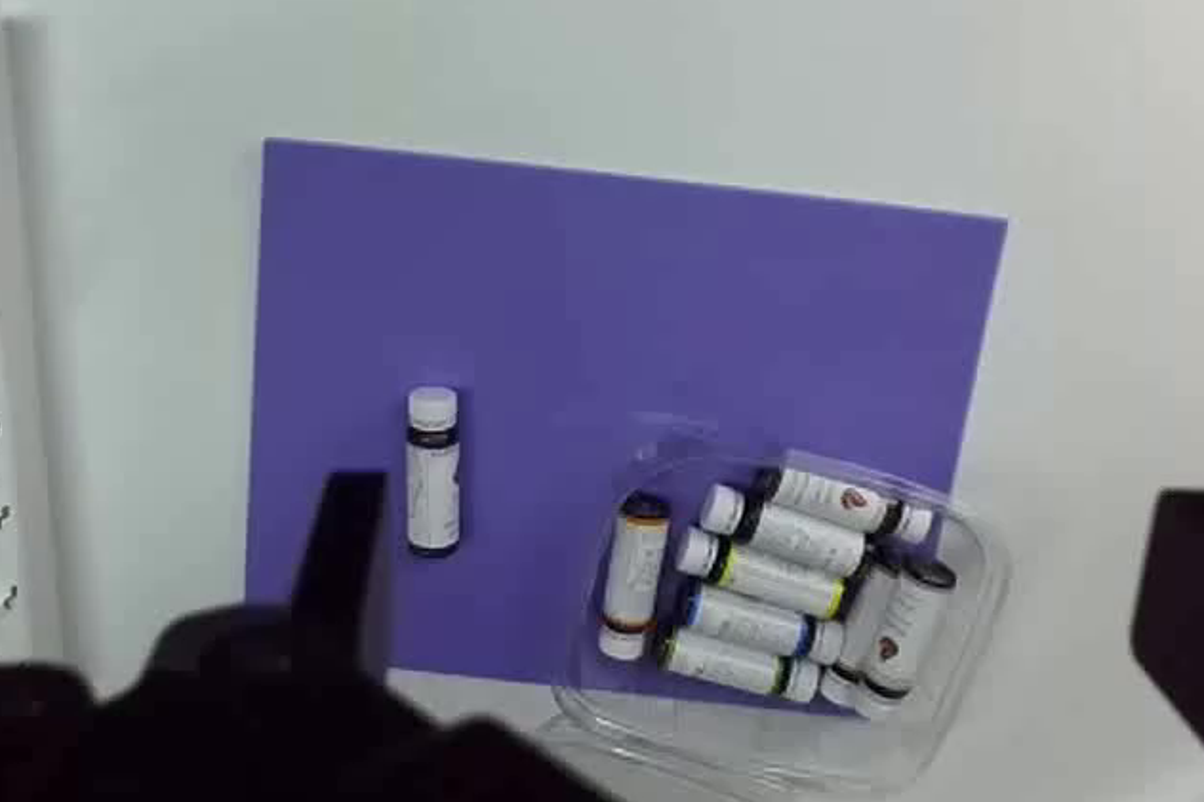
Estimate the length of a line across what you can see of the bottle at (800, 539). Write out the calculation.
Physical size ≈ 7.6 cm
Opposite edges: (706, 505), (861, 561)
Size in the image = √((861 − 706)² + (561 − 505)²) = 165 px
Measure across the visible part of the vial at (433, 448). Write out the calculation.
Physical size ≈ 8.1 cm
Opposite edges: (433, 387), (433, 557)
Size in the image = 557 − 387 = 170 px
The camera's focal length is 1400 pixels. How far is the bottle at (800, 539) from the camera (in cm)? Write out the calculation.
Distance = focal length × physical size ÷ size in the image = 1400 × 7.6 ÷ 165 = 64.5 cm
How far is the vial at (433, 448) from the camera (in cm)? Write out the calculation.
Distance = focal length × physical size ÷ size in the image = 1400 × 8.1 ÷ 170 = 66.7 cm
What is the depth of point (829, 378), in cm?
63.3
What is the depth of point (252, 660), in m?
0.115
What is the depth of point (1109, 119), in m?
0.593
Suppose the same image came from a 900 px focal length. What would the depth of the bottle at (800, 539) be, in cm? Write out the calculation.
Distance = focal length × physical size ÷ size in the image = 900 × 7.6 ÷ 165 = 41.5 cm
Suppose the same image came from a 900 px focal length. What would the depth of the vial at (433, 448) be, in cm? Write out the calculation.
Distance = focal length × physical size ÷ size in the image = 900 × 8.1 ÷ 170 = 42.9 cm
